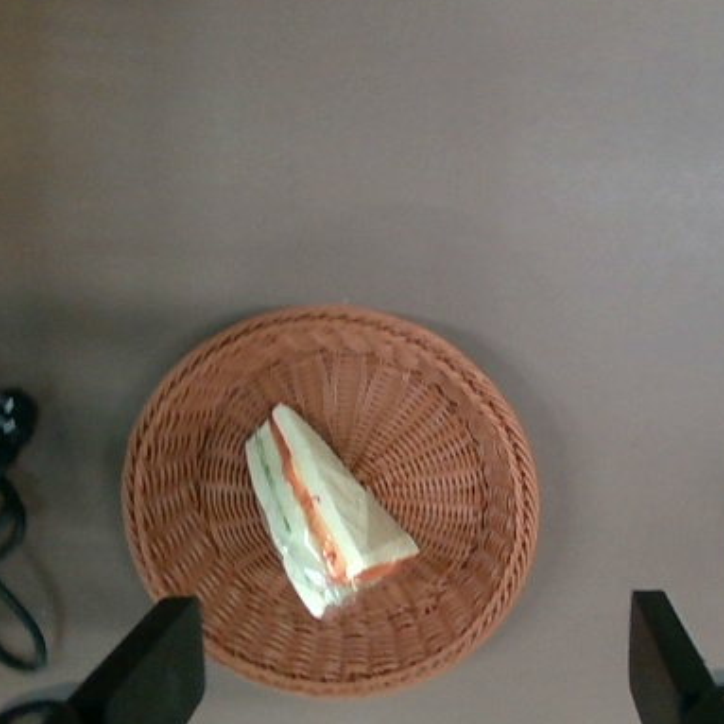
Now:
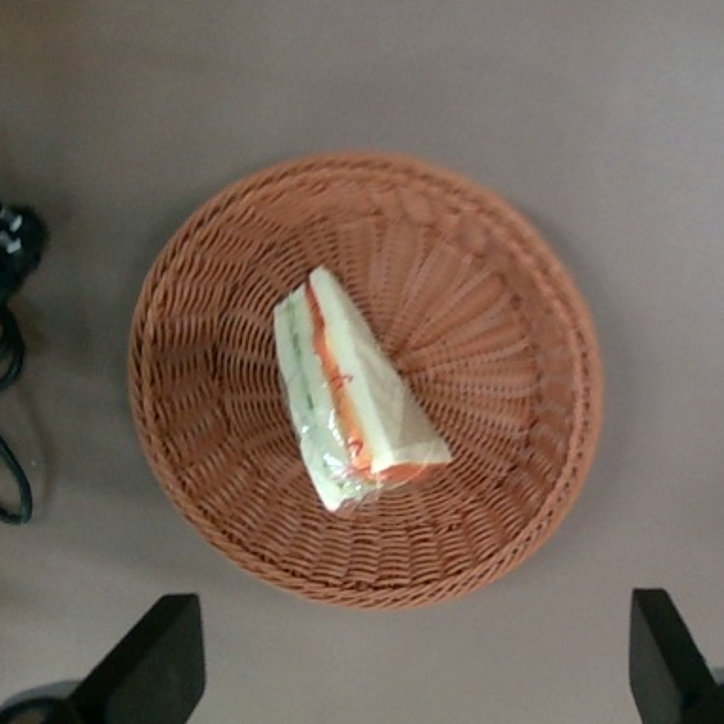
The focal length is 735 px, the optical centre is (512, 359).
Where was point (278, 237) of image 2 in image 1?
[241, 382]
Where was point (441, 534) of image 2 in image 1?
[420, 617]
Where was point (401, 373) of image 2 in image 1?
[363, 483]
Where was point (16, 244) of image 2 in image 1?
[10, 424]
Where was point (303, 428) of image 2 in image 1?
[283, 548]
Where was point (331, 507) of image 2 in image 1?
[317, 614]
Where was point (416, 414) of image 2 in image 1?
[381, 518]
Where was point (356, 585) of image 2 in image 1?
[350, 676]
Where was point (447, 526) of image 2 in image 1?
[424, 610]
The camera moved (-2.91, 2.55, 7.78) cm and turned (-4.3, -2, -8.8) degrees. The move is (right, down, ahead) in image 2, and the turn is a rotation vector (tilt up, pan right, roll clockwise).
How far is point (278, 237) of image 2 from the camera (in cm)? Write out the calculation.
Match in image 1: (241, 382)
Lens distortion: small
With the camera's turn undone = (241, 382) rotated by (4.3, 2, 8.8) degrees = (273, 288)
Disparity in y = 288 - 237 = 51 px
Pixels from centre = 288 - 359 = -71 px
Depth = (focal length * move down - pixels from centre * move ahead) / disparity = (735 * 2.55 - (-71) * 7.78) / 51 = (1874.25 - (-552.38)) / 51 = 2426.63 / 51 = 47.6 cm
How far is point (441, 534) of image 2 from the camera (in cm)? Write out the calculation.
Match in image 1: (420, 617)
Lens distortion: small
With the camera's turn undone = (420, 617) rotated by (4.3, 2, 8.8) degrees = (414, 541)
Disparity in x = 414 - 441 = -27 px
Pixels from centre = 414 - 512 = -98 px
Depth = (focal length * move right - pixels from centre * move ahead) / disparity = (735 * (-2.91) - (-98) * 7.78) / (-27) = (-2138.85 - (-762.44)) / (-27) = -1376.41 / (-27) = 51.0 cm
